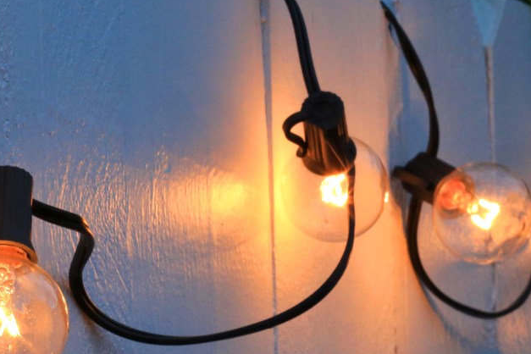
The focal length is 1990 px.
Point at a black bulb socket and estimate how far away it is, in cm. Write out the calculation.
Pixel: (4, 209)
Edge pixels: (2, 243), (5, 167)
Apparent size = √((5 - 2)² + (243 - 167)²) = 76 px
Physical size ≈ 2.4 cm
Depth = focal length × physical size / apparent size = 1990 × 2.4 / 76 = 62.8 cm
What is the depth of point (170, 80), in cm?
77.3
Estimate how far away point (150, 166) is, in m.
0.753
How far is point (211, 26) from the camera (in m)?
0.811
